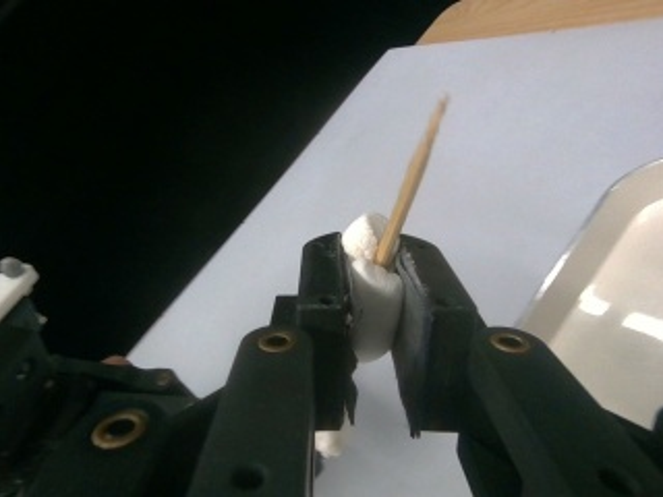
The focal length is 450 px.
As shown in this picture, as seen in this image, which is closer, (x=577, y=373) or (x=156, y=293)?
(x=577, y=373)

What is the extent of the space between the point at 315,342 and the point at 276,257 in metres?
0.318

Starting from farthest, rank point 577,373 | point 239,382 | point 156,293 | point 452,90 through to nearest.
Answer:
point 156,293 → point 452,90 → point 577,373 → point 239,382

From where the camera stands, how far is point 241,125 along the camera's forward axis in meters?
0.911

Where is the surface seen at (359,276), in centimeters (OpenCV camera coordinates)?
(0.6, 0.6, 9.6)

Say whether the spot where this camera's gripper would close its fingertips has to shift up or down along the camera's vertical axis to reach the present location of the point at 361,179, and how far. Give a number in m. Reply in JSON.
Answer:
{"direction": "up", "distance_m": 0.065}

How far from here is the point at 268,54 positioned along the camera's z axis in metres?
0.892

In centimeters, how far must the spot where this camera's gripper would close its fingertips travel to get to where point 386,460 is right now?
14.4

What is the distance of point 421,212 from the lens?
0.308 meters

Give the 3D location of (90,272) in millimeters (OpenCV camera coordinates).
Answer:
(-501, 50, 921)

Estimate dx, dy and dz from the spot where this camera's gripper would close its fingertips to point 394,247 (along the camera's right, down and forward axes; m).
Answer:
(0.008, -0.007, -0.008)

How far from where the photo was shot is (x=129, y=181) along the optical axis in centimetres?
88.6

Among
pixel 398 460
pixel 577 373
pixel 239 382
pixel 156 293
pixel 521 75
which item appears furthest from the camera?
pixel 156 293

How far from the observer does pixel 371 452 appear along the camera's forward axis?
0.225 meters

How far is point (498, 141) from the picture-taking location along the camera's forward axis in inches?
11.89

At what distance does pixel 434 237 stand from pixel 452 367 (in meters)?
0.216

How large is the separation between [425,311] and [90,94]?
0.930 m

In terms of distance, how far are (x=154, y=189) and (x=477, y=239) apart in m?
0.786

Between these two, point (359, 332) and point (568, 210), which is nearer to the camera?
point (359, 332)

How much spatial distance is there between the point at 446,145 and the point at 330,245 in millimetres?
254

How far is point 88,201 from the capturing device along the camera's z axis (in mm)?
877

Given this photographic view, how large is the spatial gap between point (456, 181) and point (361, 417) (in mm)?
164

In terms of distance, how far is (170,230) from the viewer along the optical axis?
0.937 metres

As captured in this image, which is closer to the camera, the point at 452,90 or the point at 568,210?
the point at 568,210

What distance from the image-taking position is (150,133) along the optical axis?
0.871 m

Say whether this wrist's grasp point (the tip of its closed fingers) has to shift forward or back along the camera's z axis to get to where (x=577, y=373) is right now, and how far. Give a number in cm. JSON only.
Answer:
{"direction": "forward", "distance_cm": 7.4}

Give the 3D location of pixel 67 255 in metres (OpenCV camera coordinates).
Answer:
(-0.536, 0.015, 0.898)
